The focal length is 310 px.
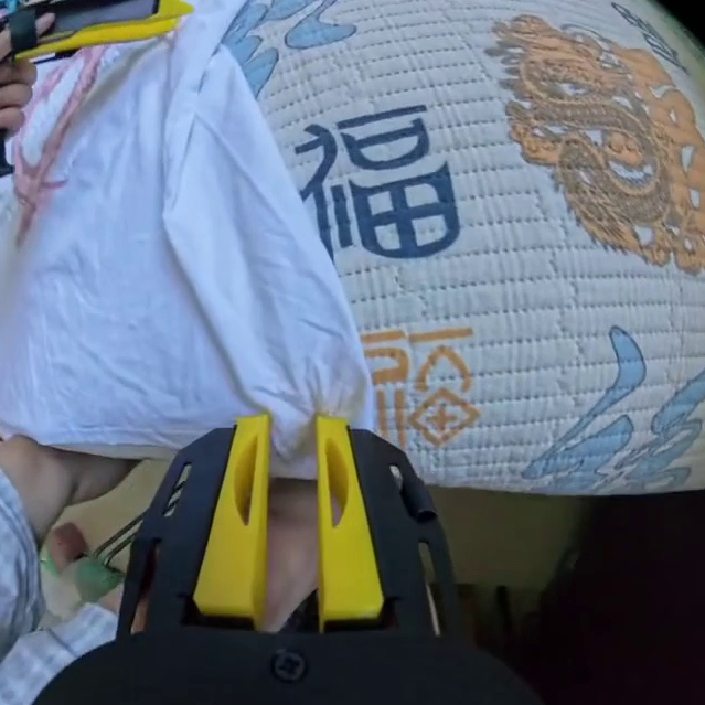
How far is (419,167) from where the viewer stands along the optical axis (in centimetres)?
14.6

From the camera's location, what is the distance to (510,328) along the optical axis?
141mm

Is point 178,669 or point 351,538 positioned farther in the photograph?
point 351,538

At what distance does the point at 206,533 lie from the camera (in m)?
0.060

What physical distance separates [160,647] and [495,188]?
0.654ft

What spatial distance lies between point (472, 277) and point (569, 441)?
0.336ft

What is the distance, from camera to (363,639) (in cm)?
3.9

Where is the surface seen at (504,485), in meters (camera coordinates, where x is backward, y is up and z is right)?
(-0.174, -0.078, 0.100)

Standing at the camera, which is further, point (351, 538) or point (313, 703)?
point (351, 538)

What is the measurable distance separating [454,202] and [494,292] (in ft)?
0.154

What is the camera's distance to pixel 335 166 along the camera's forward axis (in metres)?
0.156

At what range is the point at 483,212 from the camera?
0.141 meters

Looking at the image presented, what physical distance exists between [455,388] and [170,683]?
0.151 meters

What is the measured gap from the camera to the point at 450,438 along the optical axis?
0.157m

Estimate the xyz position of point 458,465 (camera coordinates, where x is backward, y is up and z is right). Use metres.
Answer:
(-0.164, -0.060, 0.062)

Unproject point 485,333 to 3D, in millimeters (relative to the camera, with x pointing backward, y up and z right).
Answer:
(-143, 11, 63)

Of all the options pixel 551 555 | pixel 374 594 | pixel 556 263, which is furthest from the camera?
pixel 551 555

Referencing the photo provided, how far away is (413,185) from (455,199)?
0.021 metres

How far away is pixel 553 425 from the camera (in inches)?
5.73

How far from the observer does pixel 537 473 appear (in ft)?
0.530

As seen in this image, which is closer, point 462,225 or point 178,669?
point 178,669

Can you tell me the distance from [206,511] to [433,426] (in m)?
0.120

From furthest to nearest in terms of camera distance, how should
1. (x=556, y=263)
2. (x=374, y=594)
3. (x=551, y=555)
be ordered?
(x=551, y=555), (x=556, y=263), (x=374, y=594)
